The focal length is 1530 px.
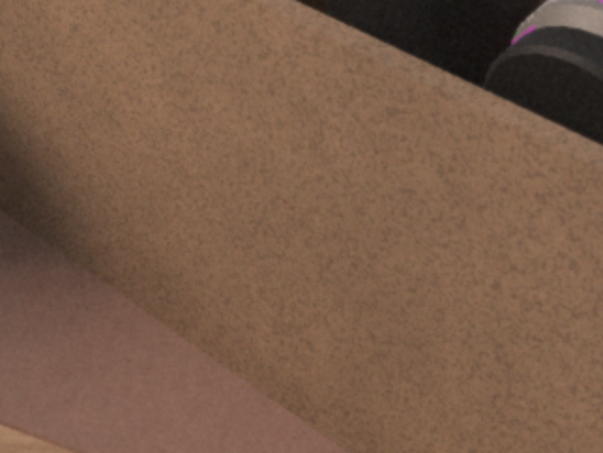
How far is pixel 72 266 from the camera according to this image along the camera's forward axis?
61.5 centimetres

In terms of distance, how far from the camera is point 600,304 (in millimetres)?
393

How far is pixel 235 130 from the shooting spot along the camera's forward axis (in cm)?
48.0

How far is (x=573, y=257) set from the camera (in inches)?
15.42
